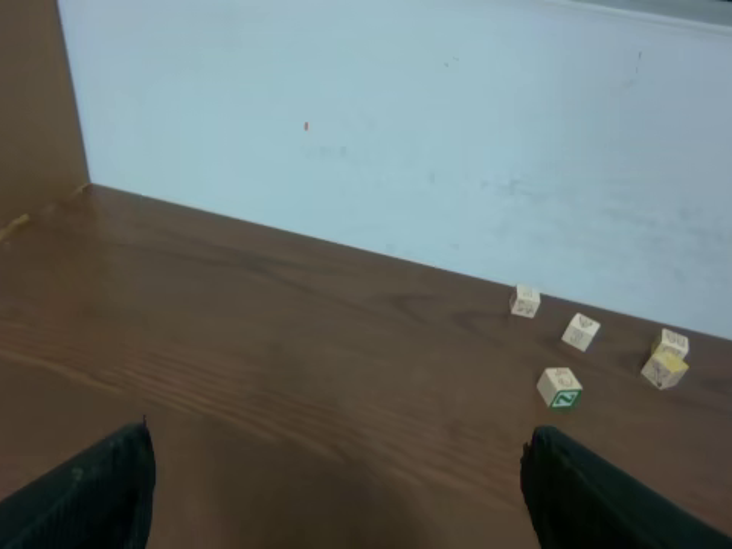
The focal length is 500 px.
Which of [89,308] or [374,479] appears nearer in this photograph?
[374,479]

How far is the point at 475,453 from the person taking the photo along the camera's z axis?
47.3 cm

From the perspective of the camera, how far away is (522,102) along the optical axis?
570 millimetres

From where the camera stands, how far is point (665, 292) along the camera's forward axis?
66.1 centimetres

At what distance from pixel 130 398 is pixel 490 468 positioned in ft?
1.137

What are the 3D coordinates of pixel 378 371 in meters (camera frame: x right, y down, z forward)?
(0.013, 0.105, 0.541)

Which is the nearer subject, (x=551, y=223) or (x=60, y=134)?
(x=551, y=223)

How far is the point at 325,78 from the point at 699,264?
1.693ft

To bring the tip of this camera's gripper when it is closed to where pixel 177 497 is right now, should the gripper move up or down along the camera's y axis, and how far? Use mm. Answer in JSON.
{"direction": "down", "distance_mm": 149}

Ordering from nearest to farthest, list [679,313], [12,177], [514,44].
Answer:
[514,44] → [12,177] → [679,313]

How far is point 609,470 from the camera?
2.97 inches

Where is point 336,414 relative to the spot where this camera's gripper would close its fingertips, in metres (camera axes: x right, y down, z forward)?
(-0.024, 0.103, 0.392)

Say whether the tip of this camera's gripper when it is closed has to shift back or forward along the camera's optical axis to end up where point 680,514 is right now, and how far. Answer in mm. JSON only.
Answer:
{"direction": "back", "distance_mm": 31}

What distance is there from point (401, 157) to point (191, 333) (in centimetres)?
33.8

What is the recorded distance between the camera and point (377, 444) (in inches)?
18.33

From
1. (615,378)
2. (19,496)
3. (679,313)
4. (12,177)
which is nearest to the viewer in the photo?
(19,496)

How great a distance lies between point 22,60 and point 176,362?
1.445ft

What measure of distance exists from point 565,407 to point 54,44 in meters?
0.785

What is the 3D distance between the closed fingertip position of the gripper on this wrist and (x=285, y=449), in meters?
0.379

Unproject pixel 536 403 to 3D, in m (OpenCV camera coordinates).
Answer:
(0.181, 0.138, 0.538)

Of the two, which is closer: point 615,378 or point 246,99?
point 615,378

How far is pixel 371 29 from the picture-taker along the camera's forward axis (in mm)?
564

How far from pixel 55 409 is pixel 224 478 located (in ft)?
0.579

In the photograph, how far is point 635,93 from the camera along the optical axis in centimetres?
53.8

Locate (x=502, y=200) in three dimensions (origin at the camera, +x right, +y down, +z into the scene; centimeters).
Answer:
(17.3, -9.4, 64.1)

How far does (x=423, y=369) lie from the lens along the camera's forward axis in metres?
0.553

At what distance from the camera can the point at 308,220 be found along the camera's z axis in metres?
0.730
